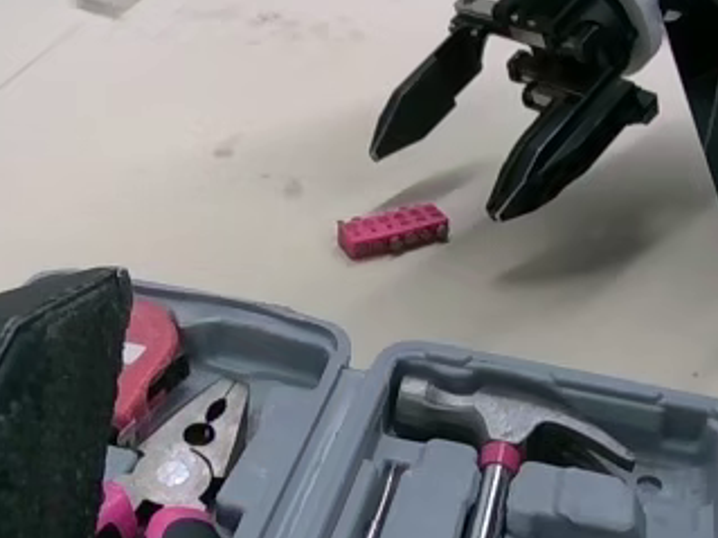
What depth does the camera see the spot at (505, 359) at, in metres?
0.270 metres
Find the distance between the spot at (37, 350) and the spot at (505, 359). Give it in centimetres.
21.1 centimetres
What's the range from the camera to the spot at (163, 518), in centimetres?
22.2 centimetres
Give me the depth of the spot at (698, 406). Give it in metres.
0.254 metres
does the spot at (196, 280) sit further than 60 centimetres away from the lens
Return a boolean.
false
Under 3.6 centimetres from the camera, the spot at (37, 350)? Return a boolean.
false
